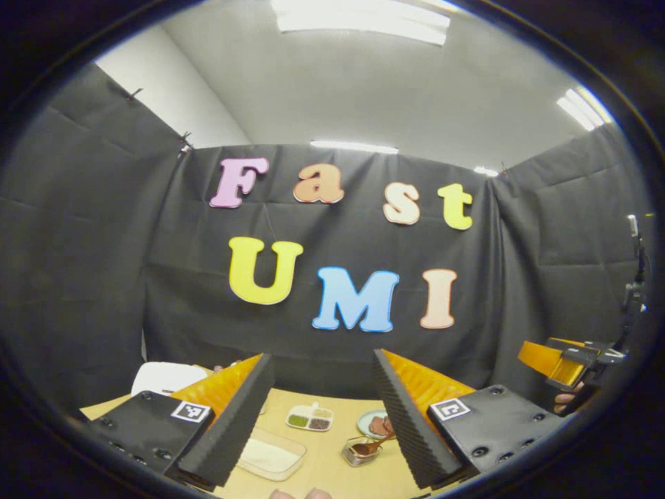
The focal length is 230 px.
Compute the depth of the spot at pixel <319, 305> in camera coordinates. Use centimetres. 68.7
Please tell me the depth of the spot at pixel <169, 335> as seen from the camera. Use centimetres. 63.6
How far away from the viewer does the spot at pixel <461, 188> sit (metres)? 0.785
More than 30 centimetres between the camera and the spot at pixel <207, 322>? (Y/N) Y.
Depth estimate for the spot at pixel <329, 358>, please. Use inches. 25.6
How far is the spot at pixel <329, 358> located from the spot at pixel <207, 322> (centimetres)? 44.7
